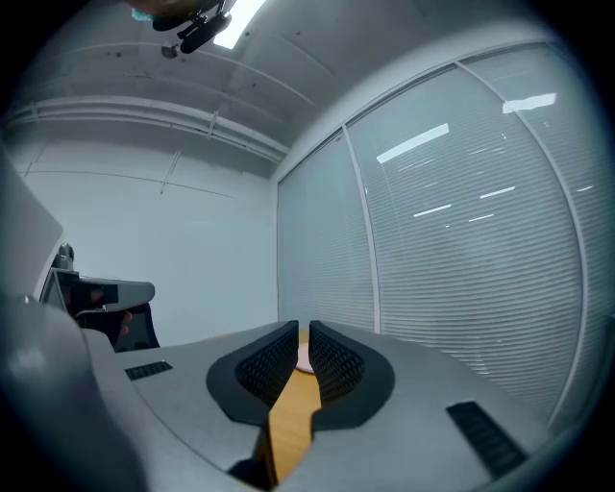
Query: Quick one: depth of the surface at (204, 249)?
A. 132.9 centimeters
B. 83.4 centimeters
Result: A
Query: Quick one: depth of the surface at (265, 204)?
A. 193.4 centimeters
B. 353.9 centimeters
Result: A
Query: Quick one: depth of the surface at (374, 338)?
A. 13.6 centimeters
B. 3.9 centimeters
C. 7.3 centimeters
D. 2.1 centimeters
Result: C
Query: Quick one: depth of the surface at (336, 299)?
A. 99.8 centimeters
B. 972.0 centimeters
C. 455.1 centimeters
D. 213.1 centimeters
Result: A
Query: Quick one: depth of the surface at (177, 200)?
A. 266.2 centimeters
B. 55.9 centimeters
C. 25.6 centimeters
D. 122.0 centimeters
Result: D
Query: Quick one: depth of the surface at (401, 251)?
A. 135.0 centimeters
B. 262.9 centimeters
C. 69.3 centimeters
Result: C
